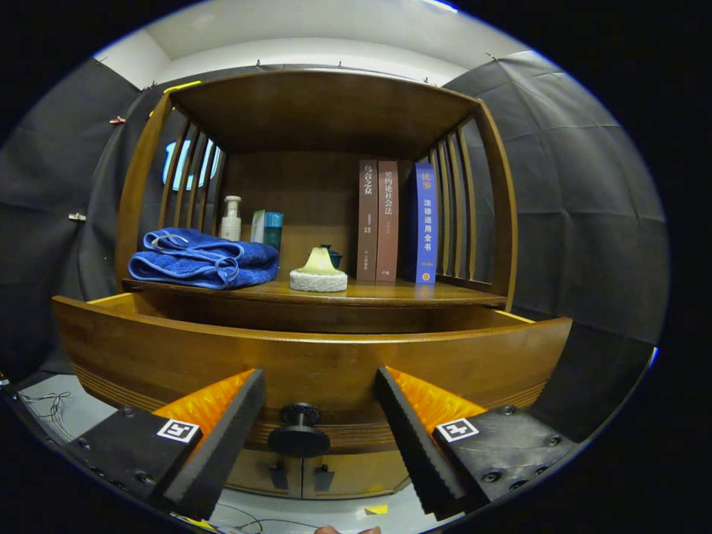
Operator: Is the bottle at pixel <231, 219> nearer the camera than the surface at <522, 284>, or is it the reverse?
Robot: The bottle at pixel <231, 219>.
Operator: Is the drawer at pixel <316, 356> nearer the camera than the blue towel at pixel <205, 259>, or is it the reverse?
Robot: The drawer.
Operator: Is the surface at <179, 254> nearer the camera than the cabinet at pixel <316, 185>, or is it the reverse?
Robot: The surface at <179, 254>.
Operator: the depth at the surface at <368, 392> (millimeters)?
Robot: 137 millimeters.
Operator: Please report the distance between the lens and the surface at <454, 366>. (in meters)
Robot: 0.148 meters.
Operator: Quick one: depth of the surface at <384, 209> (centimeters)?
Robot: 44.3 centimeters.
